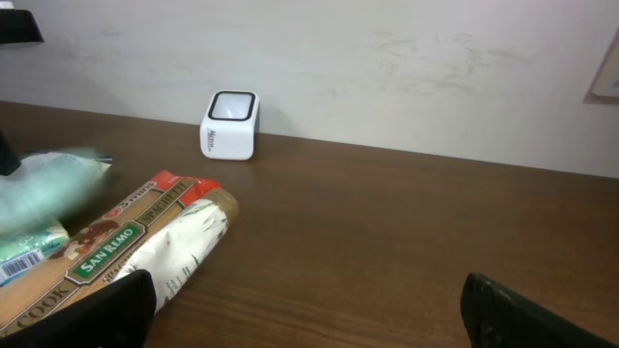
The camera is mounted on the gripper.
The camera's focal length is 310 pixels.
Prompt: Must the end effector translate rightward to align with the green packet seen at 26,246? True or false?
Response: false

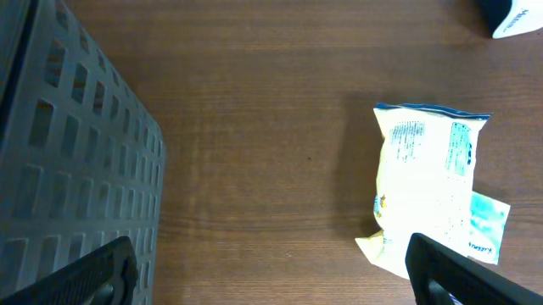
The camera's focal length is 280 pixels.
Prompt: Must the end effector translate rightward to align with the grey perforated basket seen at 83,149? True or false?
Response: false

